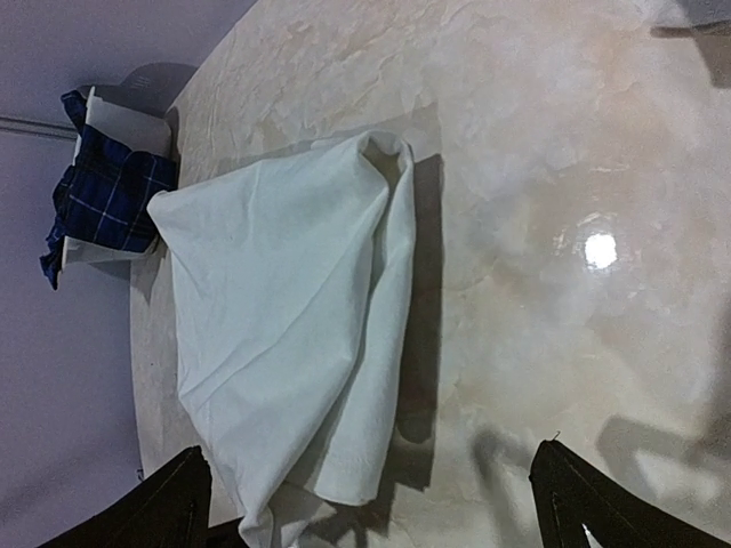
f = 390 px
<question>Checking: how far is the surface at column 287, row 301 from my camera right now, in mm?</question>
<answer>220mm</answer>
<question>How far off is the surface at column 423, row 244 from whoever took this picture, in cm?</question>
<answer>19.6cm</answer>
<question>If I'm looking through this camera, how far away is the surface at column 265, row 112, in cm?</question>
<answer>32.2cm</answer>
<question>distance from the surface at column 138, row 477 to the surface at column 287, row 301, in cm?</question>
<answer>78.8cm</answer>
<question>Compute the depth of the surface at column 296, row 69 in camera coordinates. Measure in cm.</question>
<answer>29.3cm</answer>
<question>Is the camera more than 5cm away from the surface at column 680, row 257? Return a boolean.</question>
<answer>true</answer>
